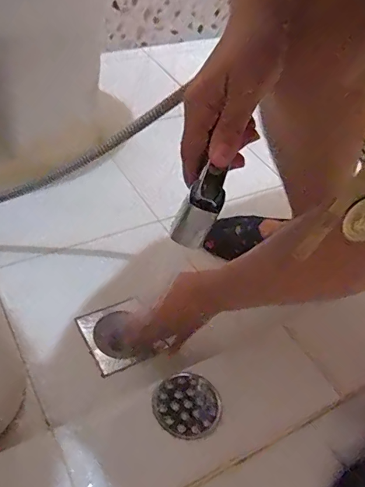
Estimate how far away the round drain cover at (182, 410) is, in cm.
42.2
